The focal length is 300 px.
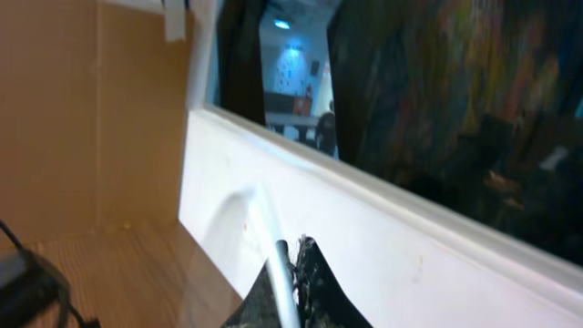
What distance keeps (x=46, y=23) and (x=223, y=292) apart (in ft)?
2.25

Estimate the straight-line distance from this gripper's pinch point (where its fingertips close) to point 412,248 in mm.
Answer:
325

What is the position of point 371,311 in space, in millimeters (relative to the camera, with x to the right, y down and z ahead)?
(116, 209, 414)

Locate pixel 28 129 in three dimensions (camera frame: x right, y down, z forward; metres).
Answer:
(-0.563, -0.071, 0.634)

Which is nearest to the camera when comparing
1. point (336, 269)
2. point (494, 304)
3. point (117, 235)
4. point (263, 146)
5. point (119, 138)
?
point (494, 304)

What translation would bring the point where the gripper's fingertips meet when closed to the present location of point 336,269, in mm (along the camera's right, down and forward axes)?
(74, 131, 365)

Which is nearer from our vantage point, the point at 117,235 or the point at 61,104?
the point at 61,104

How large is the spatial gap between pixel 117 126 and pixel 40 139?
0.513 feet

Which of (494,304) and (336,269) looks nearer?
(494,304)

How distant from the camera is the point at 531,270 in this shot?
0.29m

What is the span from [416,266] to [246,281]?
1.357 ft

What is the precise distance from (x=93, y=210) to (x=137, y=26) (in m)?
0.48

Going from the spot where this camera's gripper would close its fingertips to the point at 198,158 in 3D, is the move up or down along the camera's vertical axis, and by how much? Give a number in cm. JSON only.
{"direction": "up", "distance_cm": 4.8}

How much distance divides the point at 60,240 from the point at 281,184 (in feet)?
2.03

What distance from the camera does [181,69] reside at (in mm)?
790

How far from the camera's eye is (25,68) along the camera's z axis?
0.60m

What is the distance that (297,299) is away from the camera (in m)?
0.07

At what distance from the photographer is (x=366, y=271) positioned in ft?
1.38

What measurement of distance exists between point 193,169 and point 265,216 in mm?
340

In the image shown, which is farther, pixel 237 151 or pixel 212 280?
pixel 212 280

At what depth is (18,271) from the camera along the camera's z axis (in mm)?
287

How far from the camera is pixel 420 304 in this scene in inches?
14.24

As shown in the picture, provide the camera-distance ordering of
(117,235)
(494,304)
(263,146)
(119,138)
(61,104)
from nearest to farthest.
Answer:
(494,304), (263,146), (61,104), (119,138), (117,235)

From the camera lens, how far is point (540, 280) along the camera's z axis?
0.28 metres

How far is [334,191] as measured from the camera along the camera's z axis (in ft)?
1.52

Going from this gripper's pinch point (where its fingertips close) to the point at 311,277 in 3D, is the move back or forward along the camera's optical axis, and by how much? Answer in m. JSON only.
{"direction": "back", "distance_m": 0.020}

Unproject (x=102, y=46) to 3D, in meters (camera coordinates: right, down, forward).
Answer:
(-0.425, -0.266, 0.668)
